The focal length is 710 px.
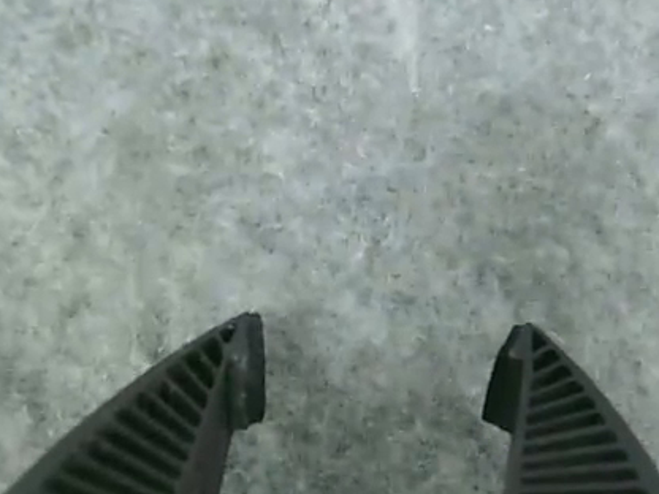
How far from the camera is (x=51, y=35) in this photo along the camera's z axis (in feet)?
0.456

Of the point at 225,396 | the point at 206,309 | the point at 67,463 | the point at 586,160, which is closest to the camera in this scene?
the point at 67,463

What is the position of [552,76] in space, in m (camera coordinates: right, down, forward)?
(0.053, -0.040, 0.168)

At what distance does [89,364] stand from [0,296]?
2.0cm

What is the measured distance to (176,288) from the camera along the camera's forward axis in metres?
0.138

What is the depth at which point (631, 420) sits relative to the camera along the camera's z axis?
0.161 metres

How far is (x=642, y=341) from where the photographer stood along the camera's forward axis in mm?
165

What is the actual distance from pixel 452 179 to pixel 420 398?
4.8 centimetres

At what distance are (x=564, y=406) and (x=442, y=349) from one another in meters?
0.048

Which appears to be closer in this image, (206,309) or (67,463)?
(67,463)

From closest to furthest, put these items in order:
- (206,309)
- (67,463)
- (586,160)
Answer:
(67,463) < (206,309) < (586,160)

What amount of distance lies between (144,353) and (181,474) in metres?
0.047

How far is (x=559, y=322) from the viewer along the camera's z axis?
0.524ft

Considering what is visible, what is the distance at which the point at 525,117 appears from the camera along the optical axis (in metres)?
0.165

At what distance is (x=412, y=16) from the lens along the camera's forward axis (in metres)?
0.161

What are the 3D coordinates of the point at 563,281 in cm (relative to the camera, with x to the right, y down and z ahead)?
(5.3, 0.8, 16.1)

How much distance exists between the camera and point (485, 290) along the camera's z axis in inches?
6.14

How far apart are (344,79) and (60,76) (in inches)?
2.28

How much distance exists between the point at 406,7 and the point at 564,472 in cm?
10.9

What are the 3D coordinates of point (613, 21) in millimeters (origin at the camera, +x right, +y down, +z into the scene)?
(70, -56, 176)

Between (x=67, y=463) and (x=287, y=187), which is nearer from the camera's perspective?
(x=67, y=463)

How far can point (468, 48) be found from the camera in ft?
0.536

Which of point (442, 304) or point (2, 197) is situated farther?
point (442, 304)
